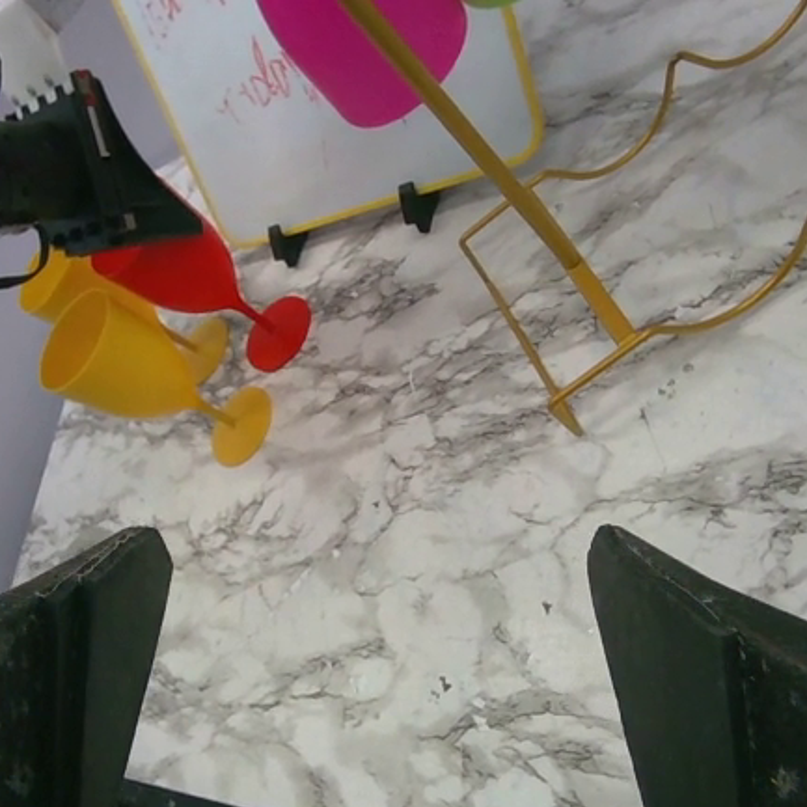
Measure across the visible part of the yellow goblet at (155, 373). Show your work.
Actual size: about 18.3 cm
Opposite edges: (52, 329), (270, 422)
Size in pixels = sqrt((270 - 52)^2 + (422 - 329)^2) = 237 px
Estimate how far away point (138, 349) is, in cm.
52.4
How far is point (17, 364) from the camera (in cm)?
88.7
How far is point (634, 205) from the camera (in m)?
0.472
